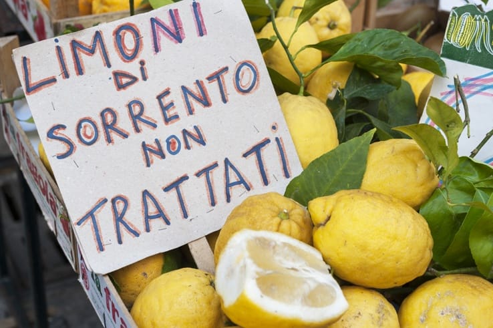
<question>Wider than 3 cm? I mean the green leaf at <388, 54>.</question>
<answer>yes</answer>
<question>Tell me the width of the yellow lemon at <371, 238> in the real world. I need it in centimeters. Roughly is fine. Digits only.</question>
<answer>8</answer>
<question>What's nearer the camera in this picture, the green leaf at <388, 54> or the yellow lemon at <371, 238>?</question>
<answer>yellow lemon</answer>
